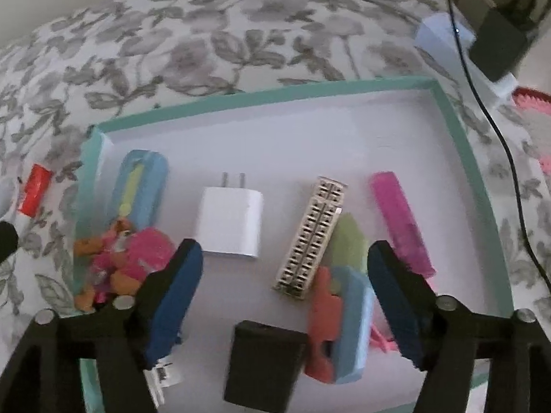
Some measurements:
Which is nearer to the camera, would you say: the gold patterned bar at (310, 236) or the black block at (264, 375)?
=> The black block
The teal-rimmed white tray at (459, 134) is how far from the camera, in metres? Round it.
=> About 0.19 m
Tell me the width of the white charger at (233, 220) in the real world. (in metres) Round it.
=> About 0.04 m
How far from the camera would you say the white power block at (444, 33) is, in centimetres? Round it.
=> About 24 cm
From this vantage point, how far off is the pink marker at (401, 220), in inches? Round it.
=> About 7 in
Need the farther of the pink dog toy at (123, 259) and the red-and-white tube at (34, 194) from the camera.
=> The red-and-white tube
